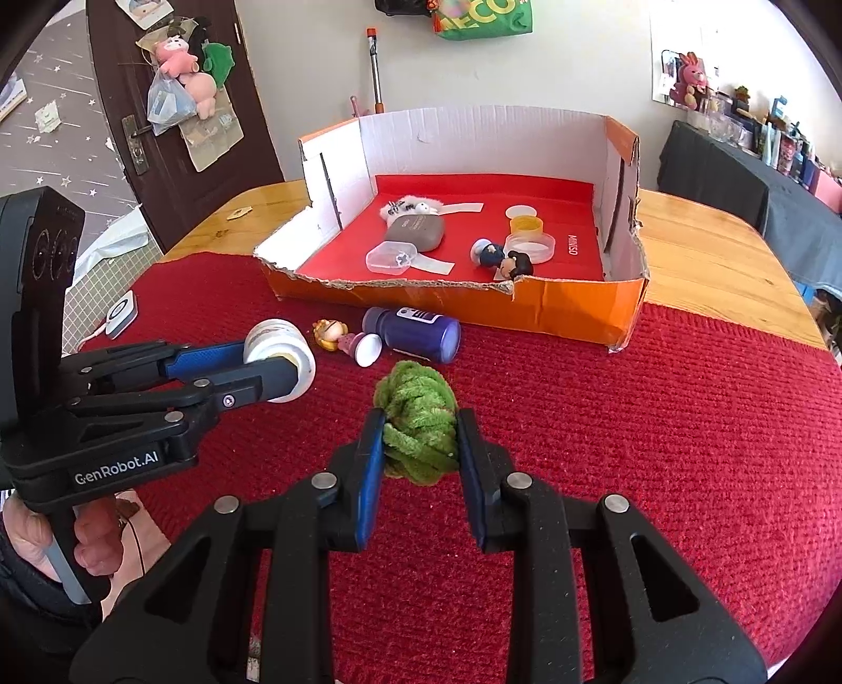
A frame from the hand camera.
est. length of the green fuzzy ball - 5 cm
